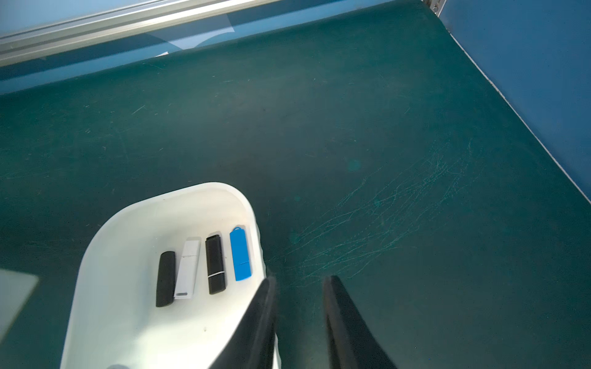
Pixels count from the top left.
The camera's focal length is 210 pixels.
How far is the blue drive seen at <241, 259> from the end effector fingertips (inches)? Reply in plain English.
Looks like 6.4 in.
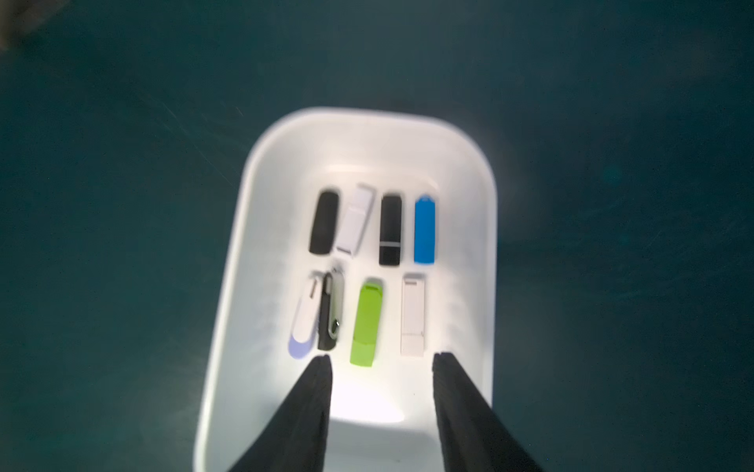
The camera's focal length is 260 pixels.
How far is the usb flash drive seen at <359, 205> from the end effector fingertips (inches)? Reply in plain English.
Looks like 6.0 in.
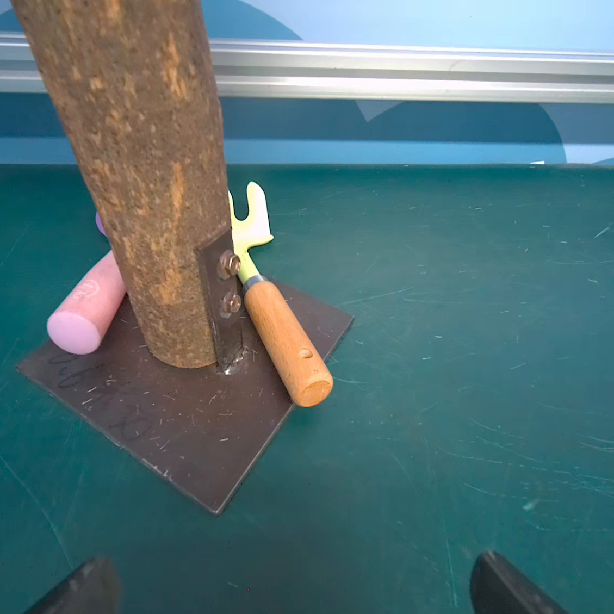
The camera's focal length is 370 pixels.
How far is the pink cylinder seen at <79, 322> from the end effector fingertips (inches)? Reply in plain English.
Looks like 6.0 in.
